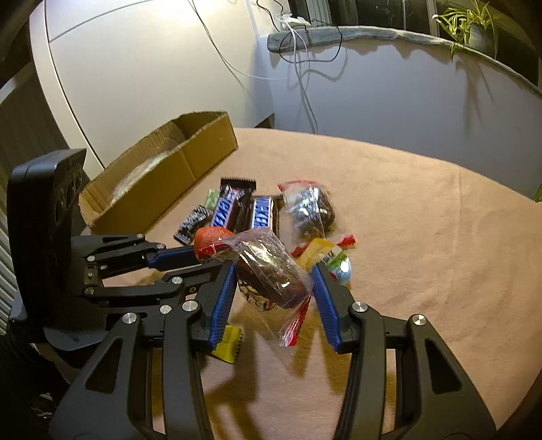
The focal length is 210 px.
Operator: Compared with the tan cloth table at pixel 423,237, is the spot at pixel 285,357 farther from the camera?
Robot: No
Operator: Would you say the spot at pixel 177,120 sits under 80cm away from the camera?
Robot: Yes
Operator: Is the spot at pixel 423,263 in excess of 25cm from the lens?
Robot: No
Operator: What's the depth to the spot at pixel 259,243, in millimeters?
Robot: 113mm
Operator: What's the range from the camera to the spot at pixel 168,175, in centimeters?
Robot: 23.9cm
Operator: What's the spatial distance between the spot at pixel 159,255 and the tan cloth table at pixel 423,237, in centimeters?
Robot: 22.9cm
